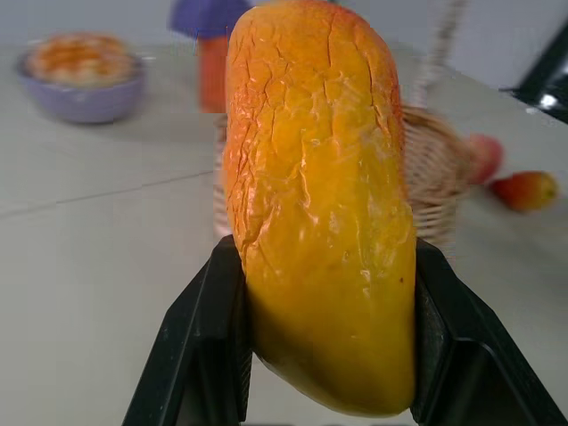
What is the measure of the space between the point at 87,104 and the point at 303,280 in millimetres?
395

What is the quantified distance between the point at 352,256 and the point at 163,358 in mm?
37

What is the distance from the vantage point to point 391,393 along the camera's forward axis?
0.064 m

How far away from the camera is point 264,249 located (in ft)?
0.217

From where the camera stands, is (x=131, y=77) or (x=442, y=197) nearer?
(x=442, y=197)

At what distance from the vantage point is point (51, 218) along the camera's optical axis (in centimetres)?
28.8

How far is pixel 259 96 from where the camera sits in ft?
0.253

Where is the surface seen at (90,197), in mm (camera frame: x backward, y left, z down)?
(-313, 173, -14)

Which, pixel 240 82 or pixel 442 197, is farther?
pixel 442 197

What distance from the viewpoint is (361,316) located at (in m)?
0.062

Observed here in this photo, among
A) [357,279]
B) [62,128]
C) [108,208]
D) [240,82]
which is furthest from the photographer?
[62,128]

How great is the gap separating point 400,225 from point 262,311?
3.1 cm

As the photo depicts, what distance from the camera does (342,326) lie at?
0.205ft

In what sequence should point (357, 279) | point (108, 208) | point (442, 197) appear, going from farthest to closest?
point (108, 208) > point (442, 197) > point (357, 279)

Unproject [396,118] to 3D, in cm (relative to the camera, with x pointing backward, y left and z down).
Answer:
(-7.7, -2.5, -2.1)

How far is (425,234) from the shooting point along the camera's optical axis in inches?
9.45

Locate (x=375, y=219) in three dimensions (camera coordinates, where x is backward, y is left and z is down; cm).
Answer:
(-6.5, -1.7, 0.1)

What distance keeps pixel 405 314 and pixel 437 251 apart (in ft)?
0.058

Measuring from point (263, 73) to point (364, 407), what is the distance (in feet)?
0.237

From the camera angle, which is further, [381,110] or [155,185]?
[155,185]

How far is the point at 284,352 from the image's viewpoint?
0.219 ft

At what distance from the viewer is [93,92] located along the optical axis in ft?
1.195

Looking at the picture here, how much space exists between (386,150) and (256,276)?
3.6 centimetres
